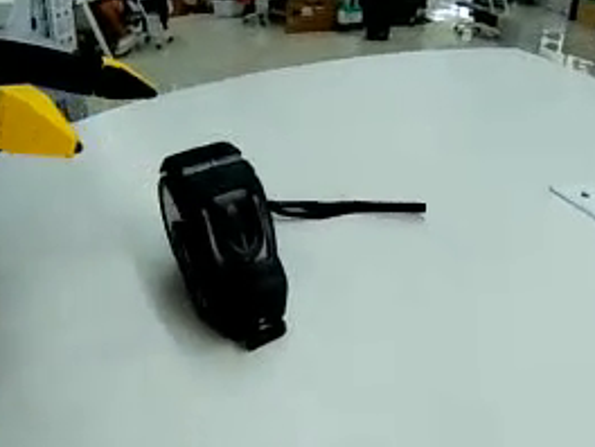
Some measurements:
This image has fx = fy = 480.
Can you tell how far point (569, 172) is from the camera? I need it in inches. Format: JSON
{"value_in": 16.7}
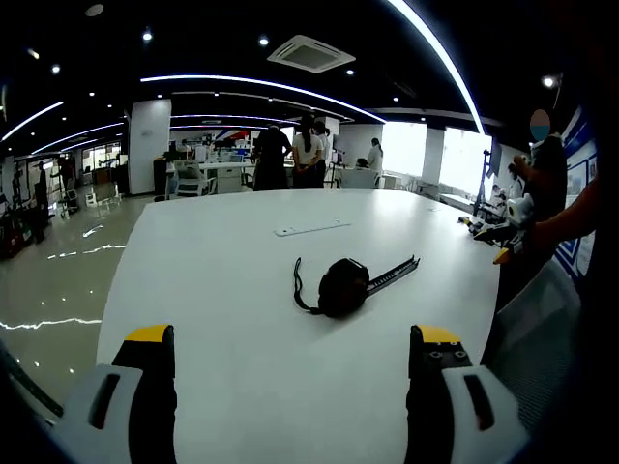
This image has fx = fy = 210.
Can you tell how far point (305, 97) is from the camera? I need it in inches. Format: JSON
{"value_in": 198.7}
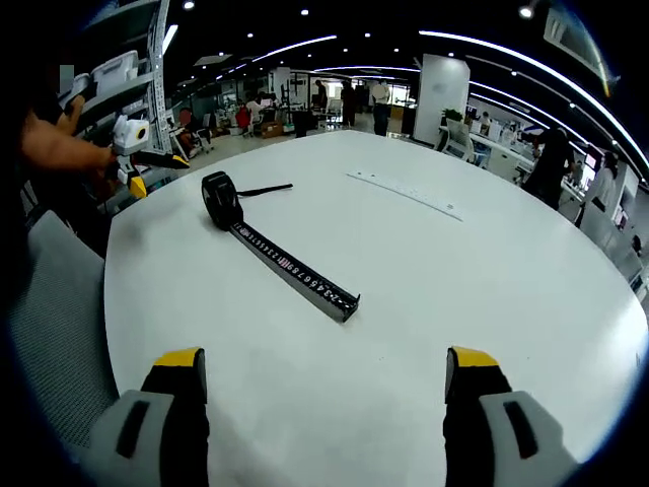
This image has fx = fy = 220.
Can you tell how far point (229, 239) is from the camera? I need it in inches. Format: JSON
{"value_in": 12.1}
